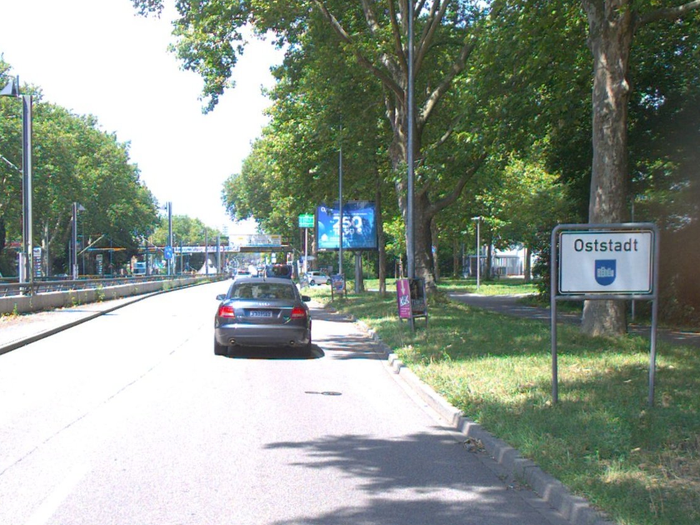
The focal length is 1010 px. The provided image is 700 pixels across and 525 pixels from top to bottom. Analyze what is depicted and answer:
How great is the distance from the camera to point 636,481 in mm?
6999

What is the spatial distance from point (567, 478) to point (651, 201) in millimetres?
39944

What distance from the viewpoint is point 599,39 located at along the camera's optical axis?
59.9 ft

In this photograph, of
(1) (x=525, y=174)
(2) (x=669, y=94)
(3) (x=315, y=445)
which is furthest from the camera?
(1) (x=525, y=174)

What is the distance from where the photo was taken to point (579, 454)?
7.97 m

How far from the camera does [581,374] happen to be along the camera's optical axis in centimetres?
1339

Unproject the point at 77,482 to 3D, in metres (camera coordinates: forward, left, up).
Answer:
(7.39, 2.02, -1.56)

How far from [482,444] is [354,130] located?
130 ft

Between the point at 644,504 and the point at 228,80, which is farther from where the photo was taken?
the point at 228,80

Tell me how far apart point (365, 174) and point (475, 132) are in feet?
61.1

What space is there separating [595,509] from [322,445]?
3259 mm

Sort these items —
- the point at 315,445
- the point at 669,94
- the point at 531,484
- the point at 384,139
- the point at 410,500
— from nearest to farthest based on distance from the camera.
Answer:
the point at 410,500 → the point at 531,484 → the point at 315,445 → the point at 669,94 → the point at 384,139

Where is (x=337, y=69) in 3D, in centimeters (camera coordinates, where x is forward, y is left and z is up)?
(4430, 58, 805)

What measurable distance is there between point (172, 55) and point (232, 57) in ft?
6.47

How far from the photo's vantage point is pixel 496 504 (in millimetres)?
7051

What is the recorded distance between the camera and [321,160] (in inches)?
2005

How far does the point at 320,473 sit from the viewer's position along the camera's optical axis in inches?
316

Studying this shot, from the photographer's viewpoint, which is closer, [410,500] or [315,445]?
[410,500]

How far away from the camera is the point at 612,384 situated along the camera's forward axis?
40.6 feet

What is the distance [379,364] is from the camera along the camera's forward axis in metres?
18.1

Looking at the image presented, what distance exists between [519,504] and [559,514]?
1.17 ft

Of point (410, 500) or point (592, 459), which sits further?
point (592, 459)

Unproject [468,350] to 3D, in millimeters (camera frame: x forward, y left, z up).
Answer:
(17642, -2047, -1454)
